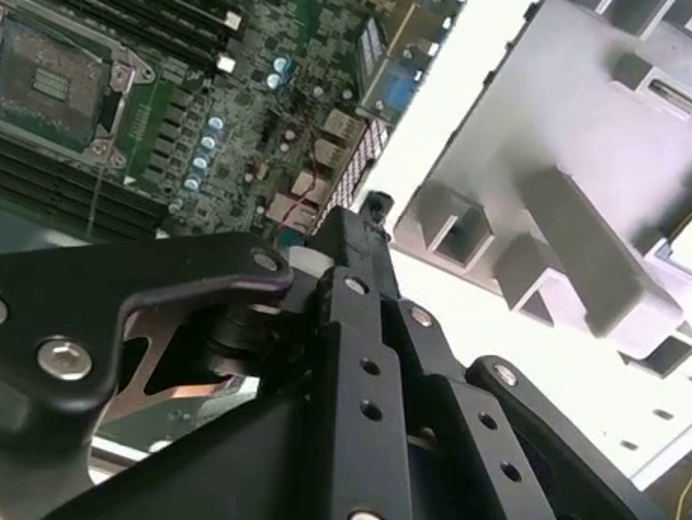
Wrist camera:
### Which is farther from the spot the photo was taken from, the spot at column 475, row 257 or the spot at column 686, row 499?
spot at column 686, row 499

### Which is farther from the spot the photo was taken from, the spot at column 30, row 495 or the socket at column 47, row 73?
socket at column 47, row 73

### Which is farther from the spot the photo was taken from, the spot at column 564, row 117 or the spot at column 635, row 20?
spot at column 564, row 117

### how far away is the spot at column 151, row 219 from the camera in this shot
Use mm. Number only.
368

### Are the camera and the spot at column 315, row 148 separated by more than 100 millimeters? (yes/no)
Yes.

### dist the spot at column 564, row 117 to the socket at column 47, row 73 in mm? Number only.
294

